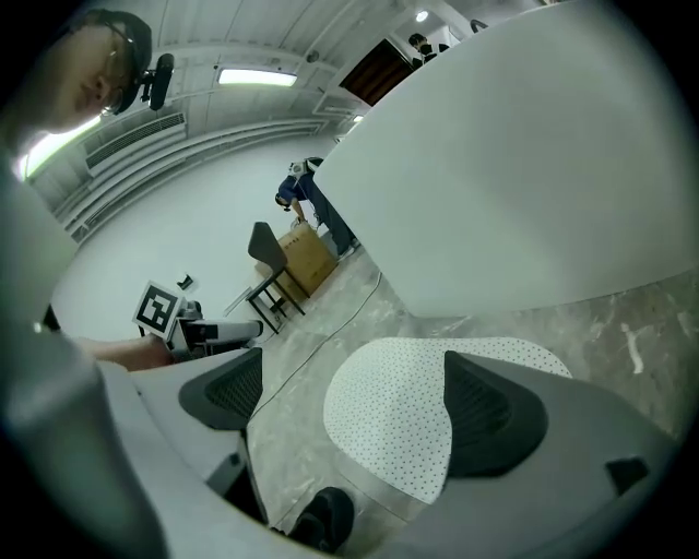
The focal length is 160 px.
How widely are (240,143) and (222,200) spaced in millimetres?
1139

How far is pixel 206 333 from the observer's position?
0.547 ft

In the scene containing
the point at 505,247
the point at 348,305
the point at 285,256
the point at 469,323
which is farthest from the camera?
the point at 285,256

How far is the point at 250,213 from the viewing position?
2.101m

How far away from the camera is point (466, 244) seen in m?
0.306

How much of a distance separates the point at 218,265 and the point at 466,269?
2.361 meters

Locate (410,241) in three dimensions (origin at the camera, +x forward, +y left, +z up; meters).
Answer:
(0.386, -0.142, 0.078)

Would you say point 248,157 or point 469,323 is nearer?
point 469,323

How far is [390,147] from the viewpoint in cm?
26.3

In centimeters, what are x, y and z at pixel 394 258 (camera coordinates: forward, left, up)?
(45.2, -12.0, 4.3)

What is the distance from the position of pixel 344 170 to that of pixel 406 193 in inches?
6.03

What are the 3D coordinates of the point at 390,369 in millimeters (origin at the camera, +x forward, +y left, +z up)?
(453, -117, -290)

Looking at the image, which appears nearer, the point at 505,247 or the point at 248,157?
the point at 505,247

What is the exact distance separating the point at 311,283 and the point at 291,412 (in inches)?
49.11

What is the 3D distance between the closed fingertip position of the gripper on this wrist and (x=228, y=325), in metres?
0.172

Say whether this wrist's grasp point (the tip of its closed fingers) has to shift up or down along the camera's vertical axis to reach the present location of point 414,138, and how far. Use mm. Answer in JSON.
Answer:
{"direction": "up", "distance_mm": 289}

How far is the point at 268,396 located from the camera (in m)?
0.670

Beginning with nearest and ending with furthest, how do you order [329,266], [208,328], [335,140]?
[208,328] → [329,266] → [335,140]

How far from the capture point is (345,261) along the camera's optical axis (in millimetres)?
1874

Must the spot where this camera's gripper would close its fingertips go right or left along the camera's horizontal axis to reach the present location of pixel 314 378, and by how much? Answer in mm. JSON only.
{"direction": "left", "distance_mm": 152}

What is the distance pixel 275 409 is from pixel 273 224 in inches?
92.91

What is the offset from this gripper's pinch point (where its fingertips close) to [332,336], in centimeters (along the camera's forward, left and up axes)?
(69.1, 8.9, -26.4)

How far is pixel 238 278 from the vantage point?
1.862 m

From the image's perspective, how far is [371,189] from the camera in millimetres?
346

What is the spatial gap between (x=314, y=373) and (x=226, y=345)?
560 mm

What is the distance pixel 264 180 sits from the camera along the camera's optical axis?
232.6cm

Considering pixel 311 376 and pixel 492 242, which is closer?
pixel 492 242
